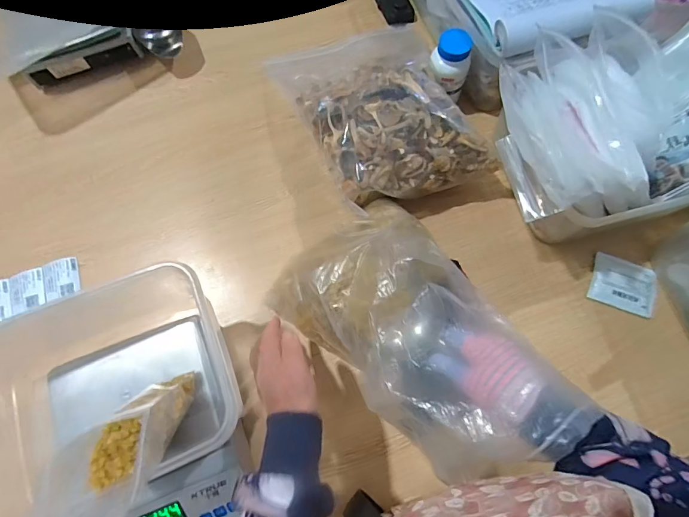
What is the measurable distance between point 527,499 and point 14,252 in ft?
2.403

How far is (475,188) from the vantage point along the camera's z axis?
1.983ft

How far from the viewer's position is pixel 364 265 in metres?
0.455

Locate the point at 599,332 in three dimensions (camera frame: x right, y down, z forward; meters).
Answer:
(0.344, 0.100, 0.516)

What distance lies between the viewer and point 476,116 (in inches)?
25.10

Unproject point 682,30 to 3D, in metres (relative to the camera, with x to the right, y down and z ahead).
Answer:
(0.486, -0.328, 0.550)

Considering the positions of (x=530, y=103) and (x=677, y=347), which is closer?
(x=530, y=103)

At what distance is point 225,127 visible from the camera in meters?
0.642

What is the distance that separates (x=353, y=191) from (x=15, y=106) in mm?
611

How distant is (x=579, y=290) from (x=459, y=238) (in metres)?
0.180

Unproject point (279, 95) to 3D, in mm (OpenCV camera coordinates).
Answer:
(-110, -273, 639)

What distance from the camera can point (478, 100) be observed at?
62.5 cm

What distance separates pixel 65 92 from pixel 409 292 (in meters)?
0.679

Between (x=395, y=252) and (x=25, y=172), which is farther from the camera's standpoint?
(x=25, y=172)

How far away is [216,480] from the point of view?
43.1 cm

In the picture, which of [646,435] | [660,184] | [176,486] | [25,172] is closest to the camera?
[646,435]

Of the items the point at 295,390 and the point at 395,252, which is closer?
the point at 295,390

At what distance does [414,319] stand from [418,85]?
32.0cm

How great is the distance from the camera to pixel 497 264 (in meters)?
0.553

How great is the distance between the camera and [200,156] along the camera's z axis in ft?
2.059

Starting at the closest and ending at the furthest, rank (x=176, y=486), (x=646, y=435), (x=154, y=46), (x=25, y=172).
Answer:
(x=646, y=435), (x=176, y=486), (x=25, y=172), (x=154, y=46)

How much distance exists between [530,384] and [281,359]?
0.241 metres

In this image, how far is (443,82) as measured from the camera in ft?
1.907
